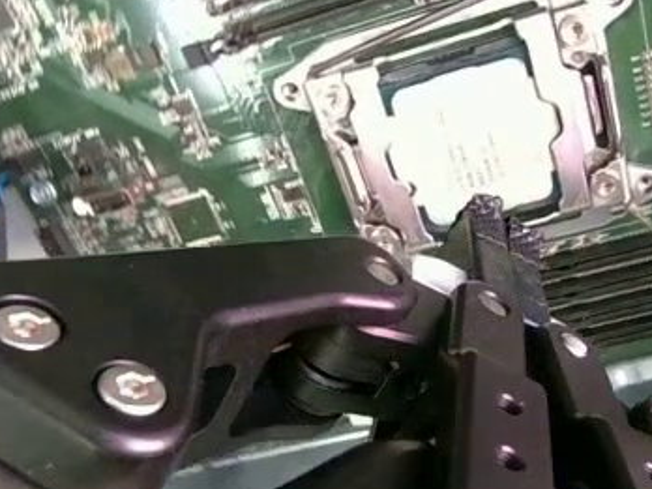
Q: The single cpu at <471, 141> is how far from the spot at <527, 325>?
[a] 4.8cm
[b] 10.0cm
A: [b] 10.0cm
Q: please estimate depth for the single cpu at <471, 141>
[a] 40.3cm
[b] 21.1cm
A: [b] 21.1cm
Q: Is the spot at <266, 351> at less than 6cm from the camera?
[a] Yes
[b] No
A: [b] No
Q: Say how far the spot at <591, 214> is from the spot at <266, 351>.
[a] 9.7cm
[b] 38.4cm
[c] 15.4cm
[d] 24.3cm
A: [c] 15.4cm
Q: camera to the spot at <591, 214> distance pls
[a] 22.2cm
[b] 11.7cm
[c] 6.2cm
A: [a] 22.2cm
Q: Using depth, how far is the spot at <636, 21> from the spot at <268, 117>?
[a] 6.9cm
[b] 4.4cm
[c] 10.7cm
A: [c] 10.7cm
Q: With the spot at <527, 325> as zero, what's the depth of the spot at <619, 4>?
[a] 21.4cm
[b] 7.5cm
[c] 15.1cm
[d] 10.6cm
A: [b] 7.5cm
